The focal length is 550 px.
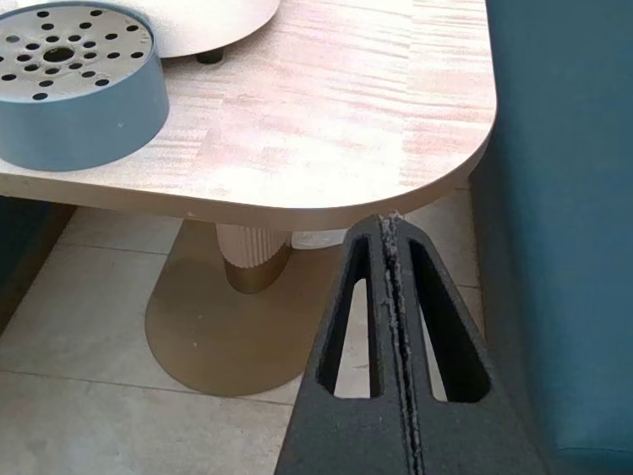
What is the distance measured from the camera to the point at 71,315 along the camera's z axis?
3.711 feet

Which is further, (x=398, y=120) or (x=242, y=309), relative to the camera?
(x=242, y=309)

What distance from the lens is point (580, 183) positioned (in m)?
0.803

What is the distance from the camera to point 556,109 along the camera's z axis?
92.9cm

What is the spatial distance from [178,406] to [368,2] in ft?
2.590

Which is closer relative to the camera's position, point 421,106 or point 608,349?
point 421,106

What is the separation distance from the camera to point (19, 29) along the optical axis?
0.366 meters

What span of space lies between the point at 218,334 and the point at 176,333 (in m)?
0.085

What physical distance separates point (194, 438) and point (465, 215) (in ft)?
2.622

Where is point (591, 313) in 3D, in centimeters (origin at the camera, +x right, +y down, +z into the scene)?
(33.5, 9.2, 64.7)

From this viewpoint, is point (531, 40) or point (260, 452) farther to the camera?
point (531, 40)

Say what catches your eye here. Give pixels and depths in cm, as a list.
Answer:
- round drip tray (60, 84): 32.4 cm

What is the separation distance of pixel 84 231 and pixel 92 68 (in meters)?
1.036

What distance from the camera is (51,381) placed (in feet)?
3.391

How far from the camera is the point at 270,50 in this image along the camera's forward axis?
0.449 metres

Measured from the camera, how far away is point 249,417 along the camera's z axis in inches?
39.40

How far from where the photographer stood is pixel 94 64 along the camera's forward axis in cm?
34.1

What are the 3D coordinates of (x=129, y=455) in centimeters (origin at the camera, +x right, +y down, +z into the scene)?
(-32.8, 38.2, 95.0)
